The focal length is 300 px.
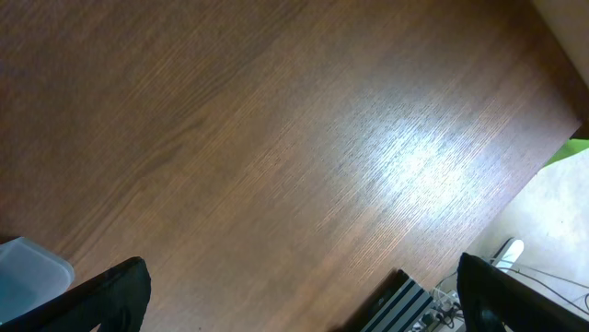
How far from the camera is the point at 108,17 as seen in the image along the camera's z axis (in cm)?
29.3

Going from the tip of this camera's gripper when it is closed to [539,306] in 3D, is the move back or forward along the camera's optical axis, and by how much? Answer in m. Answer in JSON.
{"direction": "back", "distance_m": 0.032}

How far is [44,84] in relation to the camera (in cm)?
29.4

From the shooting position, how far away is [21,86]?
0.29 meters

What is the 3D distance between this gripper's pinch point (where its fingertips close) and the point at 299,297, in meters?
0.33

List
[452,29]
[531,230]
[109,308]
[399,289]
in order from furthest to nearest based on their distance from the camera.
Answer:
[531,230], [399,289], [452,29], [109,308]

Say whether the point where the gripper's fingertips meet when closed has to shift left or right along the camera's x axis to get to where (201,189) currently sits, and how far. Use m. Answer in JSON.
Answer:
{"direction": "left", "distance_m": 0.103}

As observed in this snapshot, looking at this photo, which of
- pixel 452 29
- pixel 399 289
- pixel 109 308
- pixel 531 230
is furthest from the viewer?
pixel 531 230

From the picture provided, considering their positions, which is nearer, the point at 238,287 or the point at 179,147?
the point at 179,147

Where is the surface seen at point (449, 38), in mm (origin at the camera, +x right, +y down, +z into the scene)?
(193, -154, 361)

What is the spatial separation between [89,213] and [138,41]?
0.627 feet

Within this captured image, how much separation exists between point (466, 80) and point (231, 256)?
36.6 cm

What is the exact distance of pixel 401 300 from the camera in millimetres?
398

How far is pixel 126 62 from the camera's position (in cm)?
30.3

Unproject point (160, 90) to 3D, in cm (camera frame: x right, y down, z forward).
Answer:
(-13.8, -7.8, 31.3)

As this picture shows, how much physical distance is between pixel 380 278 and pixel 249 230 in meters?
0.19

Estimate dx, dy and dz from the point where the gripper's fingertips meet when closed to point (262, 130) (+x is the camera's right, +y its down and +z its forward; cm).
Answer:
(-3.3, -7.4, 24.6)

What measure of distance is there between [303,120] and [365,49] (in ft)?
0.36

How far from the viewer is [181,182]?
335 millimetres

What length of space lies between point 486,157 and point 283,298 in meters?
0.33

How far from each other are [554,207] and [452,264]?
1.33 m

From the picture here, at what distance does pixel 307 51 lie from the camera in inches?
13.13

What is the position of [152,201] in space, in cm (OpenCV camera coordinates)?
(-15.6, 4.1, 33.3)

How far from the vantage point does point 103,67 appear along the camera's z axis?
300 mm

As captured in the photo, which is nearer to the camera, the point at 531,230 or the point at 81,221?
the point at 81,221

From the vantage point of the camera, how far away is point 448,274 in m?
0.43
